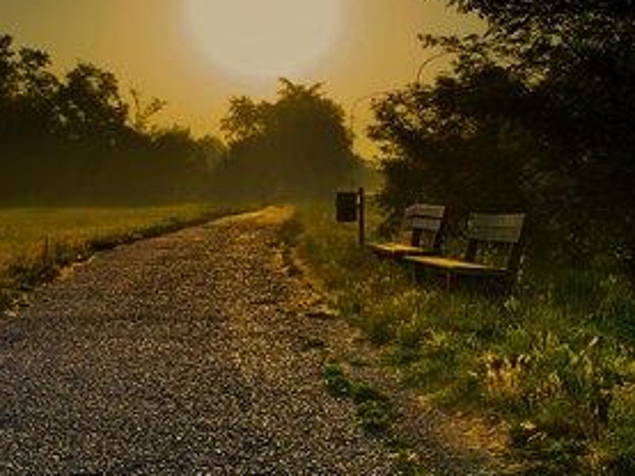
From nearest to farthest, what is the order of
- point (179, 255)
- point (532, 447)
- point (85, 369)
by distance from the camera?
point (532, 447) < point (85, 369) < point (179, 255)

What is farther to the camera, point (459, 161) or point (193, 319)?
point (459, 161)

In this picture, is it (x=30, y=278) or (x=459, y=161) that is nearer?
(x=30, y=278)

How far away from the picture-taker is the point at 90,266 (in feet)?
58.7

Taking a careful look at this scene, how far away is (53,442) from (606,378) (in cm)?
373

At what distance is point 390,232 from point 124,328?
38.3 feet

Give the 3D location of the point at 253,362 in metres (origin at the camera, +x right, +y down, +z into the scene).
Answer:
(-0.58, 1.14, 8.56)

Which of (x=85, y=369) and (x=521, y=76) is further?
(x=521, y=76)

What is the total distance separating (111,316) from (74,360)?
2.73 m

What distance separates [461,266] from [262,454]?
20.1ft

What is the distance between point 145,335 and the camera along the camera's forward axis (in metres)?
10.1

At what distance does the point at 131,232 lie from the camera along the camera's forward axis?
27995mm

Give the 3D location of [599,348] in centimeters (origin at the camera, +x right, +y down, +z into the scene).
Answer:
(230, 90, 746)

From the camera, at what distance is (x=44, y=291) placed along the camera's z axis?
13931mm

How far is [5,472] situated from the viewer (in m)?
5.31

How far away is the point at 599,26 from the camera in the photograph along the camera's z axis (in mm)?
11936

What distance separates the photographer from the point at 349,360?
28.0 ft

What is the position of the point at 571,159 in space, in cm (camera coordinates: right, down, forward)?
(345, -107, 1245)

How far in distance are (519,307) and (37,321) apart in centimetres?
556

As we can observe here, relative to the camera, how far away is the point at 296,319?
37.0ft

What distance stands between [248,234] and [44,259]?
1332 cm

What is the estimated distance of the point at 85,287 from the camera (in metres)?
14.5

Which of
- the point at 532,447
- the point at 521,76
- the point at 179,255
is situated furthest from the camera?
the point at 179,255
